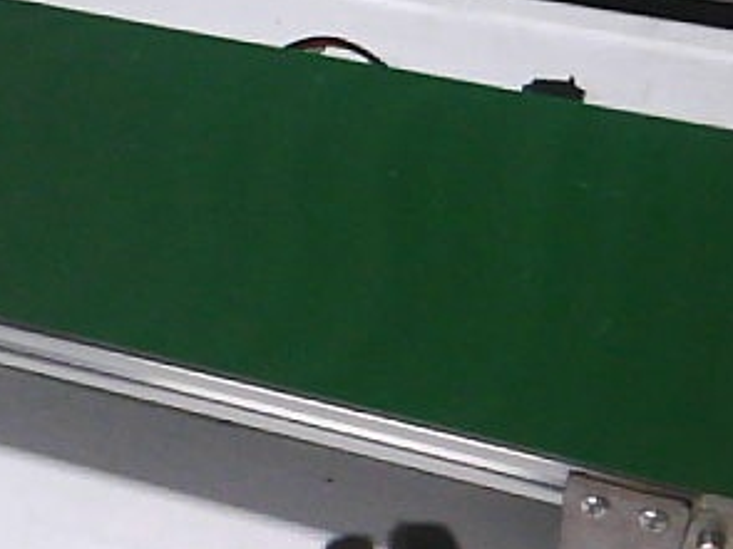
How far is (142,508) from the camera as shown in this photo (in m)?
0.404

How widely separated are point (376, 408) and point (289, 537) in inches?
3.07

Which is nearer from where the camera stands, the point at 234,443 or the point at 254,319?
the point at 254,319

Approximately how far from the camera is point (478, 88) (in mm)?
431

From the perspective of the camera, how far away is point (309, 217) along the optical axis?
392mm

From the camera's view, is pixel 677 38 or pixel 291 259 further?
pixel 677 38

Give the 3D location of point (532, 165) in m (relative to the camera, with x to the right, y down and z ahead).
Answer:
(0.055, -0.036, 0.404)

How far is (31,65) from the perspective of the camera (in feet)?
1.479

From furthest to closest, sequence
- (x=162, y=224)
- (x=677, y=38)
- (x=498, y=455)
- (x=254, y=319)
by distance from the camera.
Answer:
(x=677, y=38) → (x=162, y=224) → (x=254, y=319) → (x=498, y=455)

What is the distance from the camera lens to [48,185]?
0.407m

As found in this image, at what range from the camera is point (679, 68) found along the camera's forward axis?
1.797 ft

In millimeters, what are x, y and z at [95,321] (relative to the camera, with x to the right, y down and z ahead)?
(-81, 14, 366)

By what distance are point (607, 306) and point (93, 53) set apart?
21.5 centimetres

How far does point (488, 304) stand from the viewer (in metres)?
0.364

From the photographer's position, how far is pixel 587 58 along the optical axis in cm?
55.5

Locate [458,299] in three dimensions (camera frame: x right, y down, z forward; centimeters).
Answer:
(2.8, 0.7, 36.6)

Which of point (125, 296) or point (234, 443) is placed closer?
point (125, 296)

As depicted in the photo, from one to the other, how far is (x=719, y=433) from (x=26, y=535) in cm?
22.1

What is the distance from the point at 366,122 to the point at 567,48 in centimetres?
17.4

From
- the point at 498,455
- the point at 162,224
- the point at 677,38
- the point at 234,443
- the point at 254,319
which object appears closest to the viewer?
the point at 498,455

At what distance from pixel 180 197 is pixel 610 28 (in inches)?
10.15

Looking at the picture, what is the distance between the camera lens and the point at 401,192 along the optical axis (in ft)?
1.307
